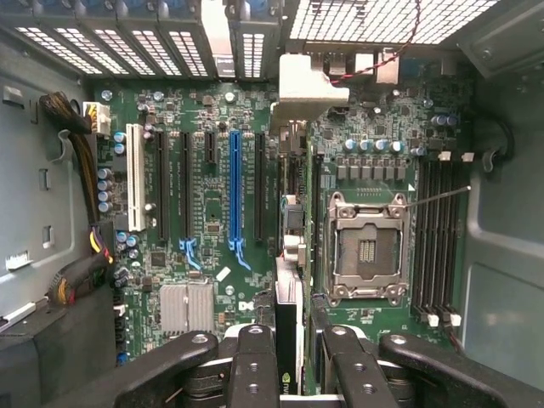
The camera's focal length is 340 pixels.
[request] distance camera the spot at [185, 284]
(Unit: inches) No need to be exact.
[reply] It's about 11 inches away.
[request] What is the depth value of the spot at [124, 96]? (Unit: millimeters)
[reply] I'd estimate 273 millimeters.
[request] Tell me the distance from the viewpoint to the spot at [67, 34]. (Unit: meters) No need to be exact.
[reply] About 0.19 meters.
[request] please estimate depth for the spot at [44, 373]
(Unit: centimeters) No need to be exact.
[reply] Roughly 18 centimeters.
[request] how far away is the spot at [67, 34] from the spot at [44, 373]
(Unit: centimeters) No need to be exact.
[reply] approx 19 centimeters
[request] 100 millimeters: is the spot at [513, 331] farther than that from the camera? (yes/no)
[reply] yes
